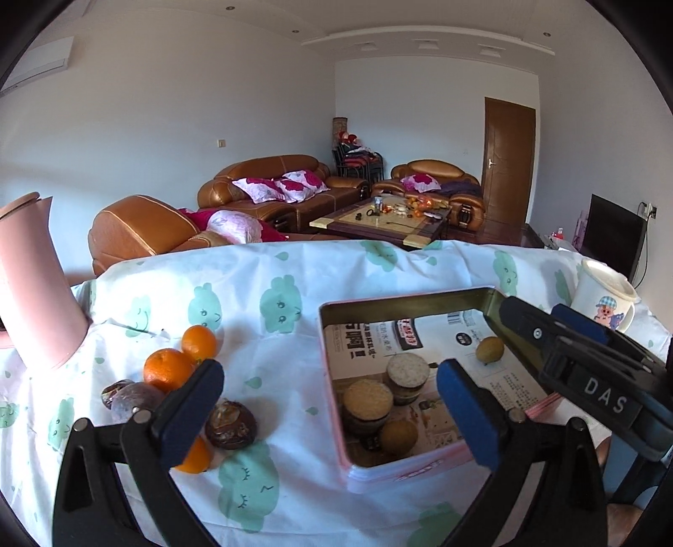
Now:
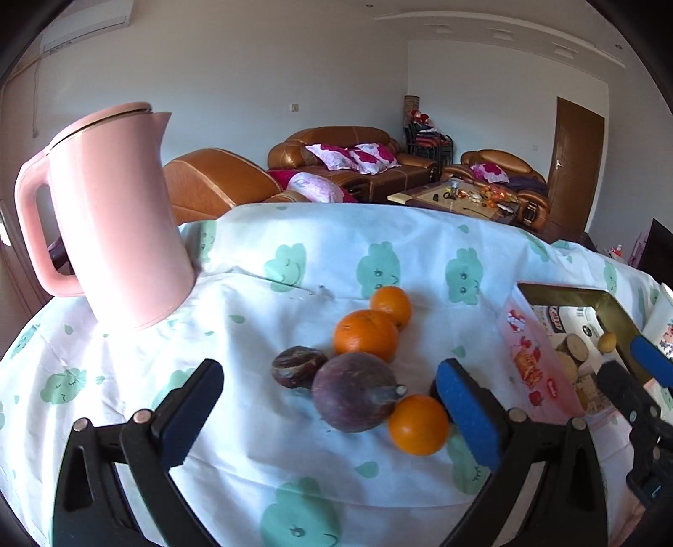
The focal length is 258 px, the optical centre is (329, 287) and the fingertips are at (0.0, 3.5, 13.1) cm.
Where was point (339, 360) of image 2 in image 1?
[122, 388]
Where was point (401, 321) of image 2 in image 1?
[201, 356]
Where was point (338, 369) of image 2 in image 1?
[118, 394]
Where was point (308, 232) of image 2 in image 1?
[151, 282]
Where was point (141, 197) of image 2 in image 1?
[37, 272]
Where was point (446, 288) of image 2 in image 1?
[262, 319]
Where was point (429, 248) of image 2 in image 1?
[246, 282]
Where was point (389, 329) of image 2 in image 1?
[173, 365]
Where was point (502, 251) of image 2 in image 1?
[327, 271]
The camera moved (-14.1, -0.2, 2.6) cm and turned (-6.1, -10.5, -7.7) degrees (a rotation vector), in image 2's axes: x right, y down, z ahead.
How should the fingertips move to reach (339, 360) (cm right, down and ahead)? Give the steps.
Same point in image 1: (122, 388)
Lens distortion: too large to triangulate
Depth ~ 14.2 cm
Right of the camera = (x - centre x) * depth / focal length = (339 - 329) * 14.2 / 258 = 0.6 cm
Down from the camera = (y - centre y) * depth / focal length = (360 - 287) * 14.2 / 258 = 4.0 cm
Offset = (right, down, depth) - fingertips = (0.6, 4.0, 14.2) - (0.0, 3.5, 13.1) = (0.6, 0.5, 1.1) cm
Would the fingertips close on that exact spot? maybe
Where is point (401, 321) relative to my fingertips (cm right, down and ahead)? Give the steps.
Same point in image 1: (201, 356)
Lens distortion: too large to triangulate
Depth ~ 20.5 cm
Right of the camera ~ 6.0 cm
Down from the camera ~ 2.8 cm
Offset = (right, down, depth) - fingertips = (6.0, 2.8, 20.5) - (0.0, 3.5, 13.1) = (6.0, -0.7, 7.4) cm
Would the fingertips close on that exact spot? no
